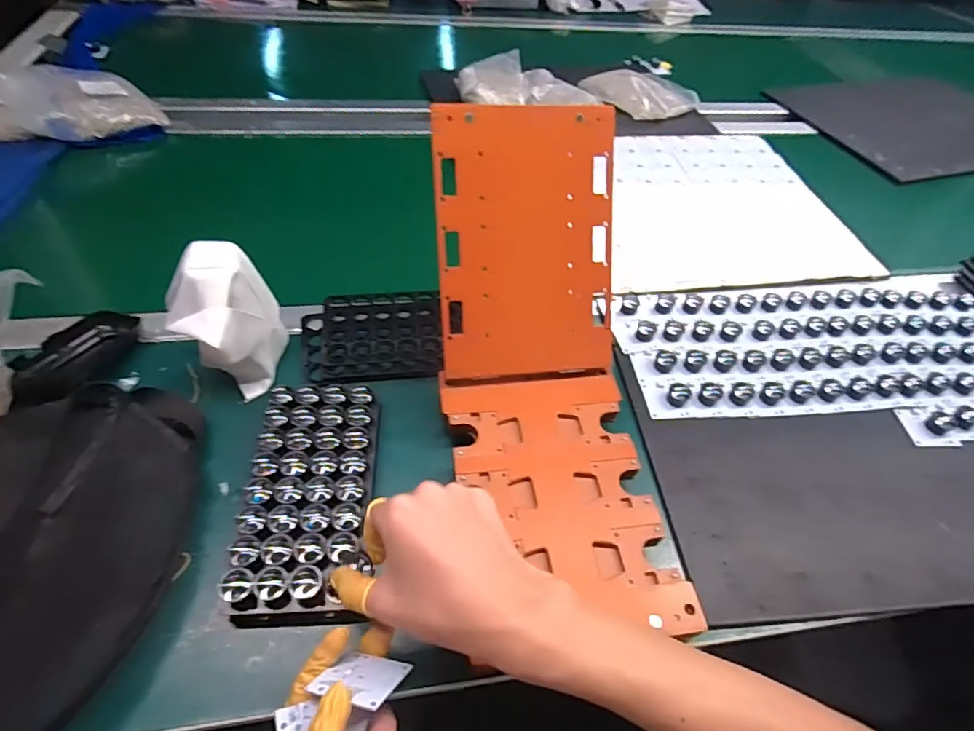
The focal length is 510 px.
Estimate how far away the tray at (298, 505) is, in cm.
41.9
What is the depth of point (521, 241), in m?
0.459
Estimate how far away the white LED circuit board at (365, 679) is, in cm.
30.1
